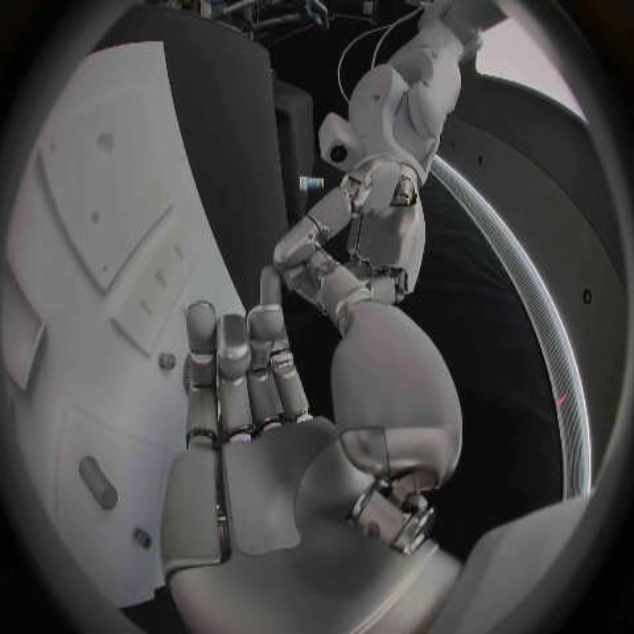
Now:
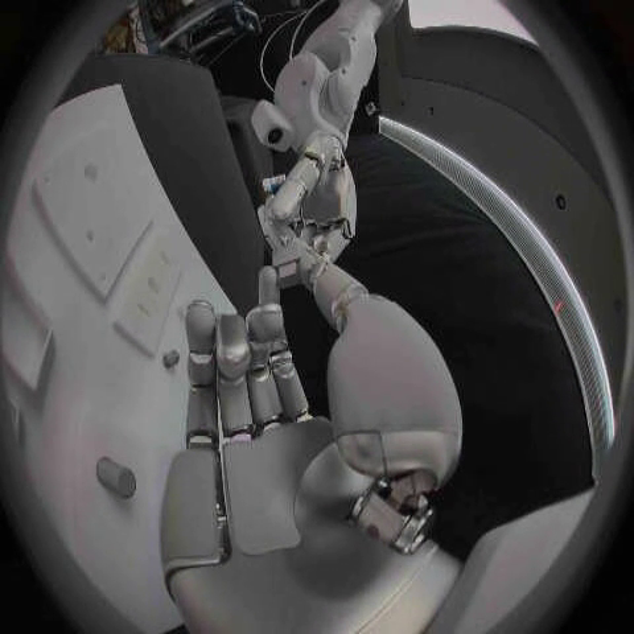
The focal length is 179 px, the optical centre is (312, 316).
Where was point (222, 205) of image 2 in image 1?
[252, 199]
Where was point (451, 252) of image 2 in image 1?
[470, 312]
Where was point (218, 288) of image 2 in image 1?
[231, 288]
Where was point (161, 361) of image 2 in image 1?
[157, 361]
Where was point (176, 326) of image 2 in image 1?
[178, 326]
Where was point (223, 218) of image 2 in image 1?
[251, 213]
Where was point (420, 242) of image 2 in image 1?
[443, 291]
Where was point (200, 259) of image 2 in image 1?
[217, 255]
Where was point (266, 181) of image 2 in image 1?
[303, 180]
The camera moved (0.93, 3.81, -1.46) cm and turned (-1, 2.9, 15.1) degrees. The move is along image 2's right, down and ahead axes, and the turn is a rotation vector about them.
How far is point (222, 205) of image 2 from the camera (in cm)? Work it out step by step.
In image 1: (252, 199)
Lens distortion: too large to triangulate
Depth by eye ≈ 37.6 cm
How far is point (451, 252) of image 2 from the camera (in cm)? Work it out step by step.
In image 1: (470, 312)
Lens distortion: too large to triangulate
Depth by eye ≈ 86.3 cm
